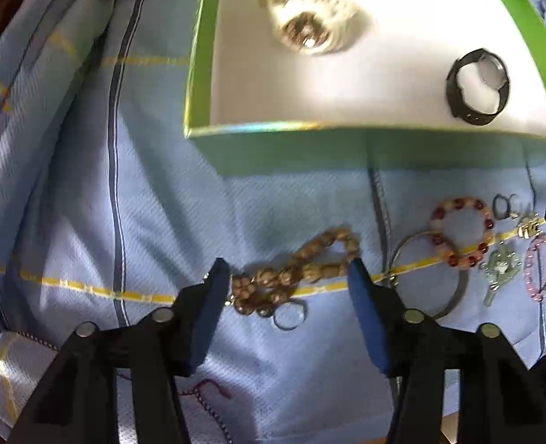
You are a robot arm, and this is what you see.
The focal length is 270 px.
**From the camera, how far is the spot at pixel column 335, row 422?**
5.5 inches.

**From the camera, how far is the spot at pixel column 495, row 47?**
6.4 inches.

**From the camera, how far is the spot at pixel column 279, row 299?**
5.7 inches.

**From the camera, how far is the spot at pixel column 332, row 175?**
6.3 inches.

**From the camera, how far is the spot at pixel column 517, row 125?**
6.2 inches.

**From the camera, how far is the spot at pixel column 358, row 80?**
6.4 inches.

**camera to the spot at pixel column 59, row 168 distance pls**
5.9 inches.

